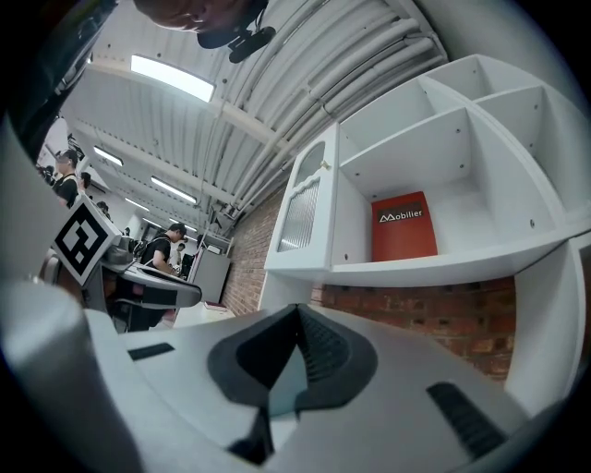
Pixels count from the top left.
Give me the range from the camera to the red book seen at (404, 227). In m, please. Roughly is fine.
0.34 m.
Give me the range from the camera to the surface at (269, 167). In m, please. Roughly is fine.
1.62 m.
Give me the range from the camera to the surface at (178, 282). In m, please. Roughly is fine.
0.14 m.
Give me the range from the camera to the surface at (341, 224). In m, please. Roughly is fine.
0.34 m.
